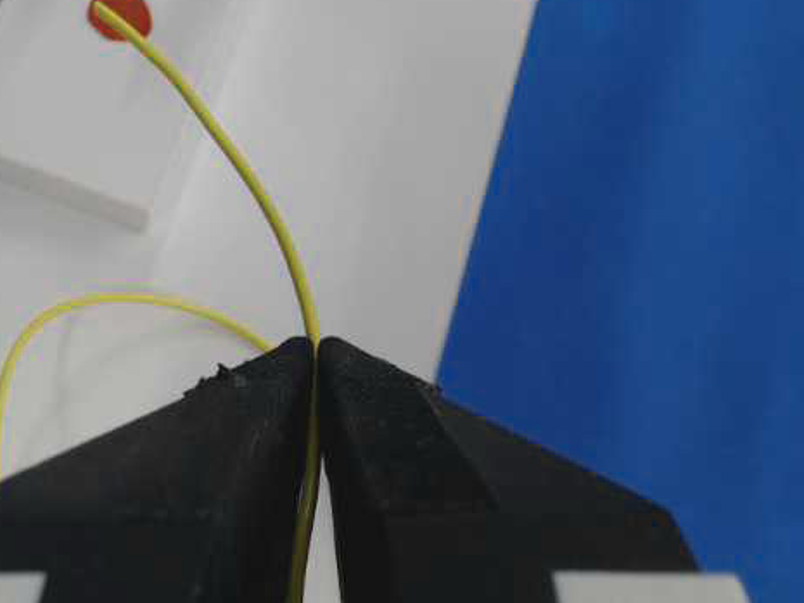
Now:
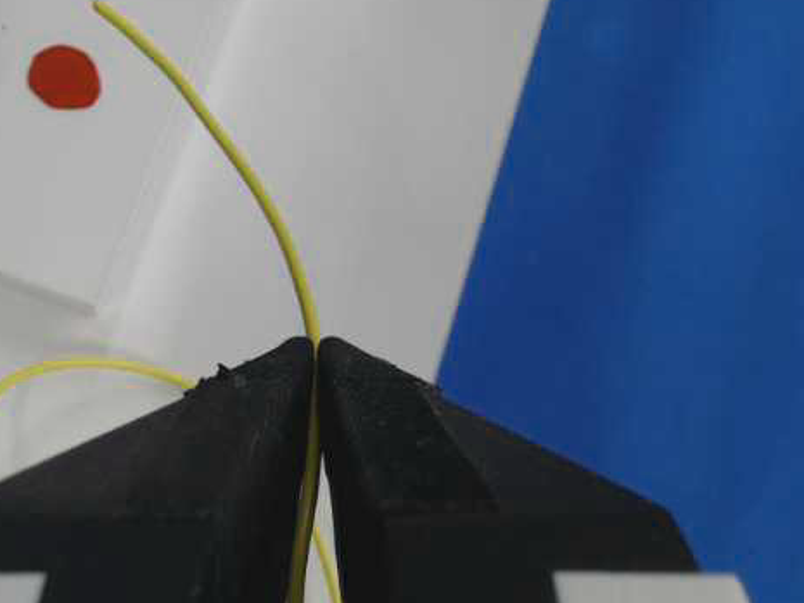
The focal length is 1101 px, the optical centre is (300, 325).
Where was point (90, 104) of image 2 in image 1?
[143, 38]
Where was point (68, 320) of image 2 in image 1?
[119, 238]
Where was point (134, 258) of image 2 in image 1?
[178, 186]
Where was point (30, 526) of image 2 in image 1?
on the gripper
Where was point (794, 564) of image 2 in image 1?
[798, 483]
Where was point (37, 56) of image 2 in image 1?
out of view
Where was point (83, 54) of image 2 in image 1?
out of view
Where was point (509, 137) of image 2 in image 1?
[512, 94]
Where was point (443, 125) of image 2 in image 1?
[453, 81]
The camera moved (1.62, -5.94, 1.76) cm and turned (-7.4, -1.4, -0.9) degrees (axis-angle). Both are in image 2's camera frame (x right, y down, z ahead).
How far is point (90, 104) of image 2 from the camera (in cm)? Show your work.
Same point in image 1: (143, 38)
Lens distortion: small
With the camera's turn undone = (143, 38) rotated by (7.4, 1.4, 0.9) degrees = (170, -121)
Shift in y = -121 - 104 = -225 px
Pixels from centre = -121 - 325 = -446 px
Depth = (focal length * move down - pixels from centre * move ahead) / shift = (1101 * (-5.94) - (-446) * 1.76) / (-225) = (-6539.94 - (-784.96)) / (-225) = -5754.98 / (-225) = 25.6 cm
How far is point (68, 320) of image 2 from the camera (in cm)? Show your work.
Same point in image 1: (119, 238)
Lens distortion: small
With the camera's turn undone = (119, 238) rotated by (7.4, 1.4, 0.9) degrees = (146, 91)
Shift in y = 91 - 320 = -229 px
Pixels from centre = 91 - 325 = -234 px
Depth = (focal length * move down - pixels from centre * move ahead) / shift = (1101 * (-5.94) - (-234) * 1.76) / (-229) = (-6539.94 - (-411.84)) / (-229) = -6128.1 / (-229) = 26.8 cm
